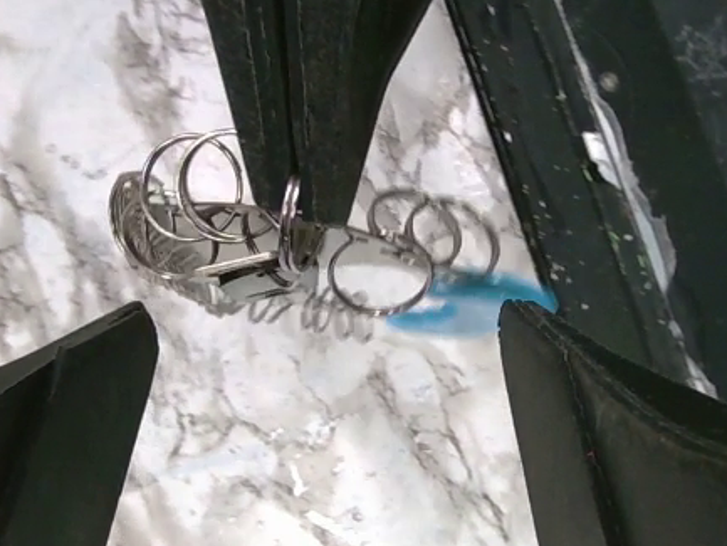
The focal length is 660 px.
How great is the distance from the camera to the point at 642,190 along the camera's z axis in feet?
1.349

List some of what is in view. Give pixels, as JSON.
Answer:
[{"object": "keyring", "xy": [378, 276]}]

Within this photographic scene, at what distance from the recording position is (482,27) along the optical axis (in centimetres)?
42.3

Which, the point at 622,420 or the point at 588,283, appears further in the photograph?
the point at 588,283

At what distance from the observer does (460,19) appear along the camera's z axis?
16.68 inches

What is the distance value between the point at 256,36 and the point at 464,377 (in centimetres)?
33.5

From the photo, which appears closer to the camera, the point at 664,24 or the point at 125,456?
the point at 125,456

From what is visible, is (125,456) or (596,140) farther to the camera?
(596,140)

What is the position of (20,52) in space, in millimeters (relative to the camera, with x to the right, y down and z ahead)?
(-227, -146, 424)

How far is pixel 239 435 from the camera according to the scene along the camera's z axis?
40.2cm

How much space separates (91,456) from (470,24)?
1.258ft

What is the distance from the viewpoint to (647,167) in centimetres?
41.2

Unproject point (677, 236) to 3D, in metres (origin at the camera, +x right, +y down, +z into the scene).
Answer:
(0.195, -0.023, 0.409)

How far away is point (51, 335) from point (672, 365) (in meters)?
0.382

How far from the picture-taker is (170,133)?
1.371 ft

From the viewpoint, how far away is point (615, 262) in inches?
16.11

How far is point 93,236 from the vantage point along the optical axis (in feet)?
1.355
